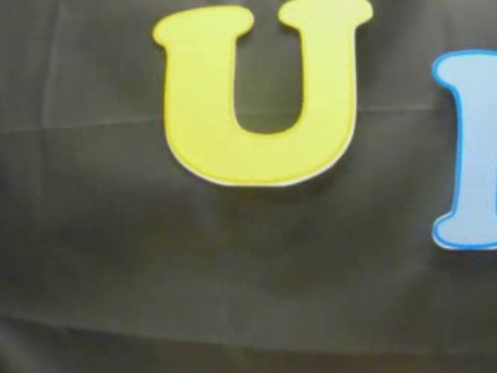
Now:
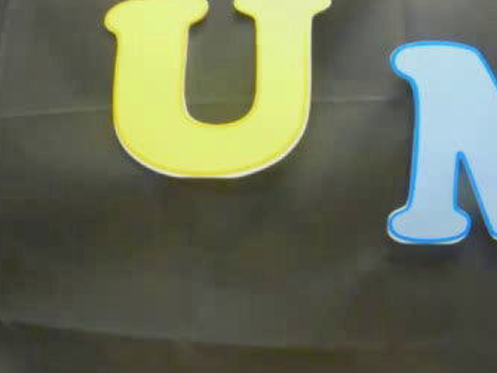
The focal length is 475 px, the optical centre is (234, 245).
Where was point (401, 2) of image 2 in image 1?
[440, 11]
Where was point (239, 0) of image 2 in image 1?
[283, 13]
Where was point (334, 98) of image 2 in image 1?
[379, 108]
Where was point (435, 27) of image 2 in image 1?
[474, 36]
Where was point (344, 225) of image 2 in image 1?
[391, 231]
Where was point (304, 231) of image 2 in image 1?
[353, 237]
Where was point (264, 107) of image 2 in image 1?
[312, 117]
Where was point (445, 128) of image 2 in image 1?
[487, 135]
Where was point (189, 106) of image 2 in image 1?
[238, 116]
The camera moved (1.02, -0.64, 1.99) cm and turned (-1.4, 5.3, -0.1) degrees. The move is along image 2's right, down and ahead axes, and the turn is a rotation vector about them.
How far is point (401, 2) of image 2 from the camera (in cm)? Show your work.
Match in image 1: (440, 11)
Lens distortion: too large to triangulate
Depth by eye ≈ 65.1 cm
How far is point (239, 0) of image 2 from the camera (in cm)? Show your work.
Match in image 1: (283, 13)
Lens distortion: too large to triangulate
Depth by eye ≈ 70.4 cm
